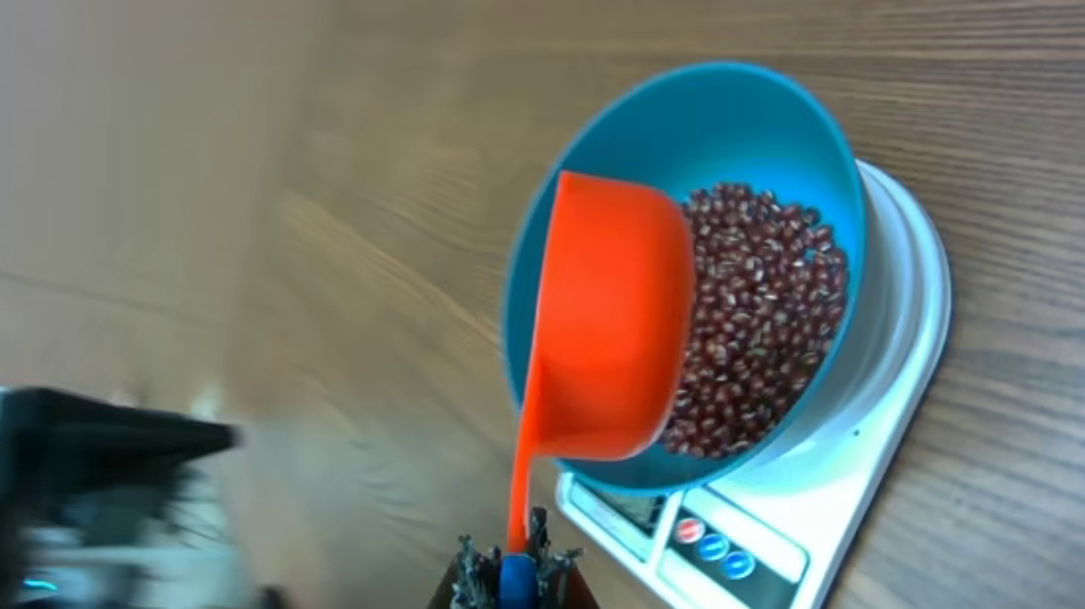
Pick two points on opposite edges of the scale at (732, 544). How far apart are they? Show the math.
Physical size ≈ 18.9 cm
Edges: (656, 592), (950, 285)
Size in pixels = sqrt((950 - 656)^2 + (592 - 285)^2) = 425 px
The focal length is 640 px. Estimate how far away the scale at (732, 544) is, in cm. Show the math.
Depth = focal length * physical size / size in pixels = 640 * 18.9 / 425 = 28.5 cm
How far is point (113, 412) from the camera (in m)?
0.259
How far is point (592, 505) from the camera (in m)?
0.356
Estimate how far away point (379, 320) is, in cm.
61.6
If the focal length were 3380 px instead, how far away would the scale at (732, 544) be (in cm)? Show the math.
Depth = focal length * physical size / size in pixels = 3380 * 18.9 / 425 = 150.3 cm
